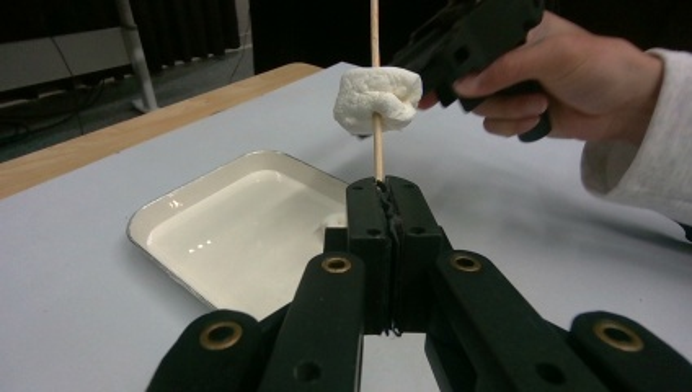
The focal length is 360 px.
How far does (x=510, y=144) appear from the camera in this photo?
430 mm

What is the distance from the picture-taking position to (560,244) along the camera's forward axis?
0.297 m

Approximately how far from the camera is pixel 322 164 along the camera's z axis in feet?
1.188

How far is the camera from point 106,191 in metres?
0.302

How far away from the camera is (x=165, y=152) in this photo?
0.356 meters

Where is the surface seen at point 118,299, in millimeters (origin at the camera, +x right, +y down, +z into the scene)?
(-144, 65, 223)

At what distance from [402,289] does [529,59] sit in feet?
0.628

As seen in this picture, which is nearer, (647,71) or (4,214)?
(647,71)

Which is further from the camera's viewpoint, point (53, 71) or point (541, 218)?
point (53, 71)

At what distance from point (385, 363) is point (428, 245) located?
0.152 metres

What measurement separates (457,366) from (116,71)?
2340mm

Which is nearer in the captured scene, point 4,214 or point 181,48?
point 4,214

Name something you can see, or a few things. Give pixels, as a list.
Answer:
- thin wooden skewer (379, 154)

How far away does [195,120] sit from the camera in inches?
17.83

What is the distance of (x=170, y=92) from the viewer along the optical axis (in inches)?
74.54

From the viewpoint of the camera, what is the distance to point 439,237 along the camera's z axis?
79mm

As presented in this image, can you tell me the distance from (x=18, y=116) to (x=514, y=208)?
2089mm

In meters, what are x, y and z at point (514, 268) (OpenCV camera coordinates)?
(0.129, 0.055, 0.271)
